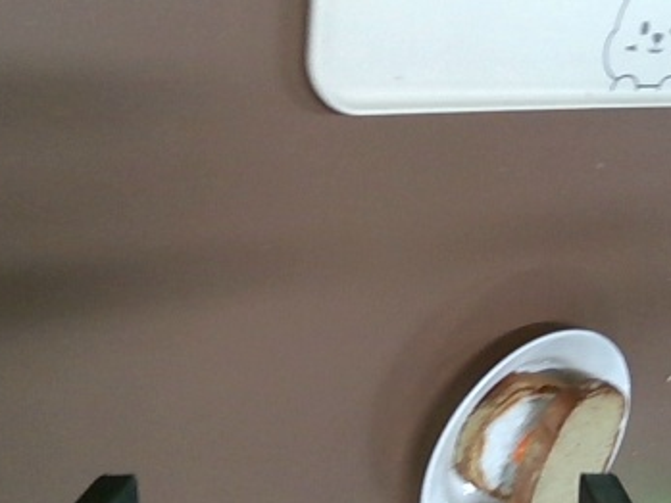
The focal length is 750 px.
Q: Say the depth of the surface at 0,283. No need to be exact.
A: 390 mm
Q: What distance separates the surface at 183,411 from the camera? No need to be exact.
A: 469 mm
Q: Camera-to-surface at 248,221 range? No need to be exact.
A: 444 mm
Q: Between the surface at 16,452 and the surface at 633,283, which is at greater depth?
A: the surface at 633,283
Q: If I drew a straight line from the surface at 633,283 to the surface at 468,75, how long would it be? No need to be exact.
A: 289 mm
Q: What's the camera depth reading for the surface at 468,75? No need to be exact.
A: 481 mm
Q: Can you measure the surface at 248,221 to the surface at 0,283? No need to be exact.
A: 133 mm
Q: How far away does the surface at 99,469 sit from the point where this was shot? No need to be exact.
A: 454 mm
